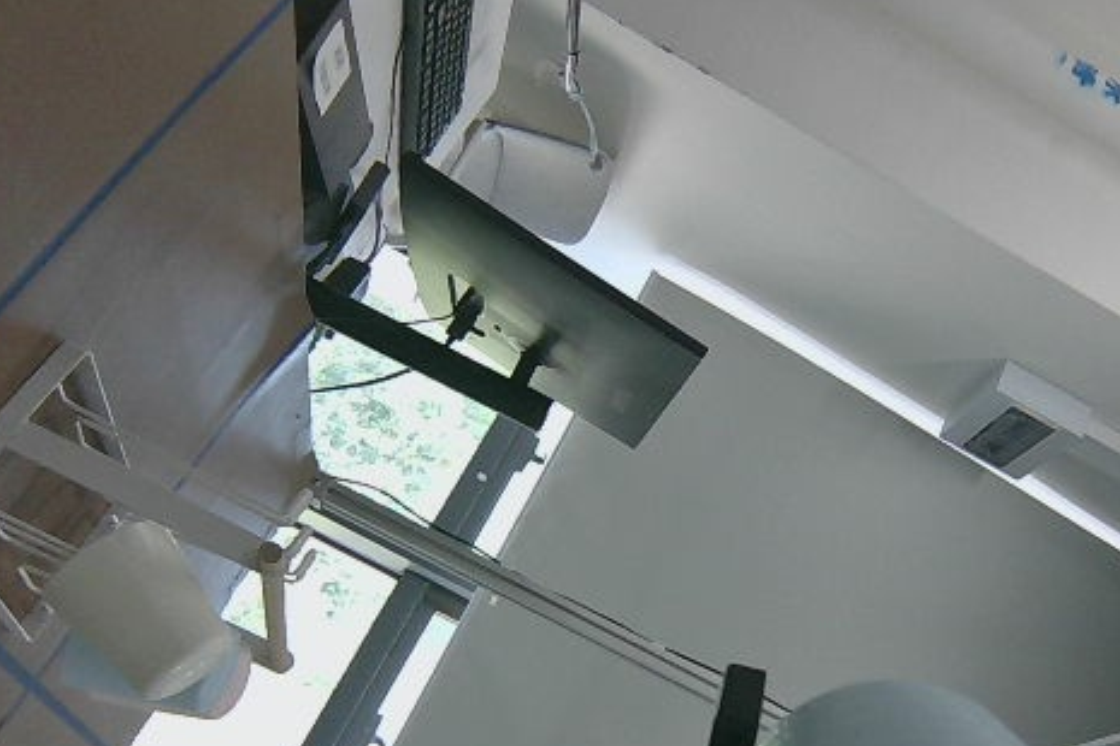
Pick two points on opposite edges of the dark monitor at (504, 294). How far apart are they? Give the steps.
Physical span ≈ 31.5 cm
Endpoints: (404, 228), (668, 401)
Apparent span = √((668 - 404)² + (401 - 228)²) = 316 px
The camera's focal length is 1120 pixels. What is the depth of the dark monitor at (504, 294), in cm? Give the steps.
Distance = focal length × physical span / apparent span = 1120 × 31.5 / 316 = 111.6 cm
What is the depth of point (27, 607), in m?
0.790
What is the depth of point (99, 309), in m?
0.675
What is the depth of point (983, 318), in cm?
254.4
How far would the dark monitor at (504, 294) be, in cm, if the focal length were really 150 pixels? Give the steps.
Distance = focal length × physical span / apparent span = 150 × 31.5 / 316 = 15.0 cm
